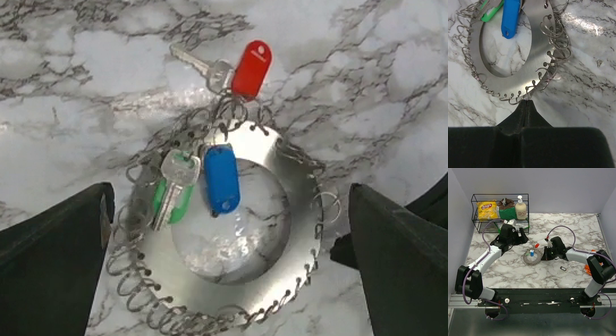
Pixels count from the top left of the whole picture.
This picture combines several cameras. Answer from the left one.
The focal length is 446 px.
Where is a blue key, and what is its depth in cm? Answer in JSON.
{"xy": [222, 180], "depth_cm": 30.2}
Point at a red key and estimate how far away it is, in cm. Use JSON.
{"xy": [250, 69], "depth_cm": 32.2}
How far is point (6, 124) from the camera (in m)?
0.251
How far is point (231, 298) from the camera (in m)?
0.313
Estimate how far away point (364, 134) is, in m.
0.376
